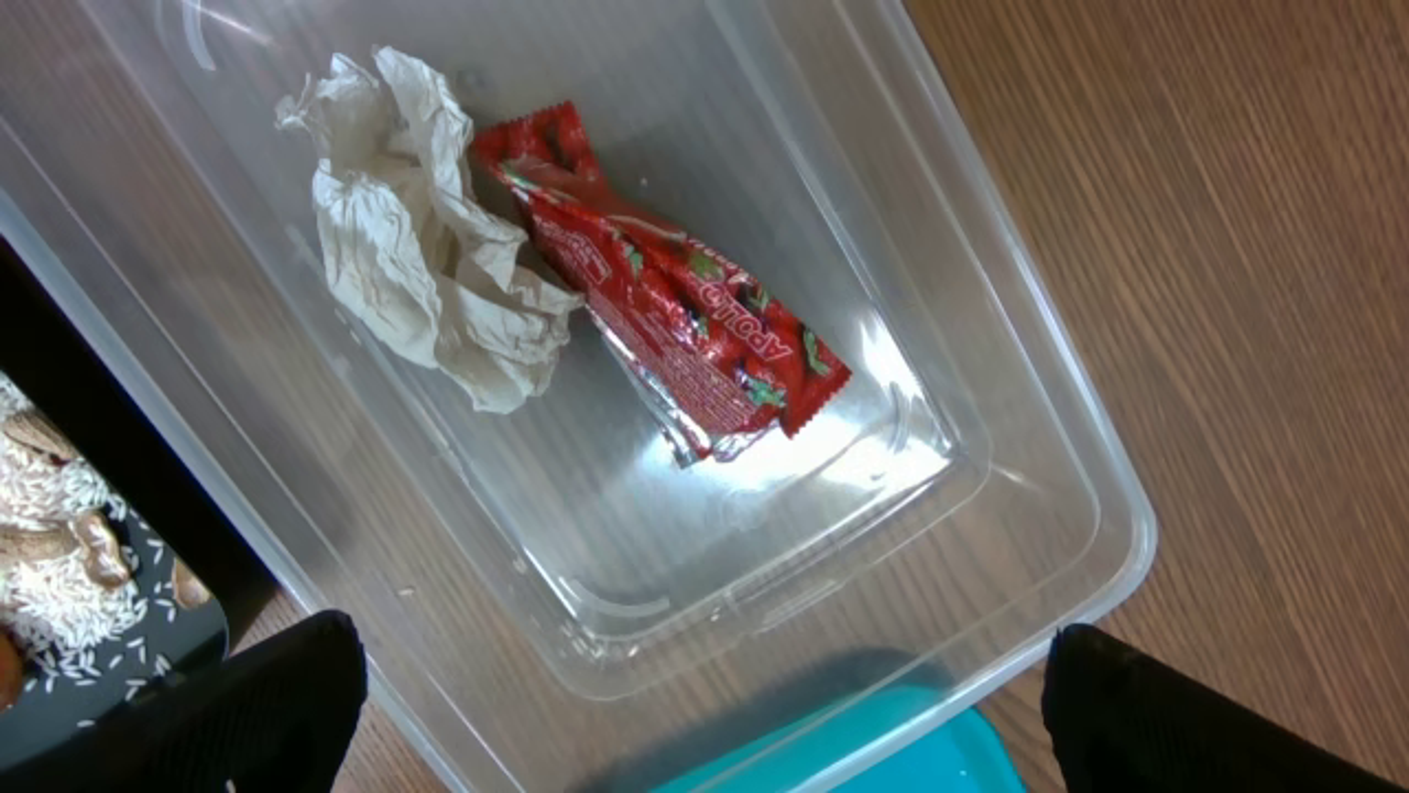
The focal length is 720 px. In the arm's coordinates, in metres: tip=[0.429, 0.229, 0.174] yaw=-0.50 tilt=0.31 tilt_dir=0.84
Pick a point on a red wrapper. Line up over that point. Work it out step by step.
Red wrapper: pixel (736, 373)
Spot straight below the gripper: (673, 426)
Offset right in the picture ≈ 0.019 m
Offset up in the picture ≈ 0.021 m
Picture right, in the arm's axes = (cos(yaw), sin(yaw)) = (cos(-0.50), sin(-0.50)) = (0.878, -0.479)
Picture up, in the arm's axes = (-sin(yaw), cos(yaw)) = (0.479, 0.878)
Move = offset right × picture right + offset up × picture up = 0.019 × (0.878, -0.479) + 0.021 × (0.479, 0.878) = (0.027, 0.009) m
Goal = tip + move = (0.429, 0.229) + (0.027, 0.009) = (0.456, 0.238) m
Distance to move = √(0.027² + 0.009²) = 0.028 m
Lined up before the move (within 0.02 m)? 0.028 ≥ 0.02, so no
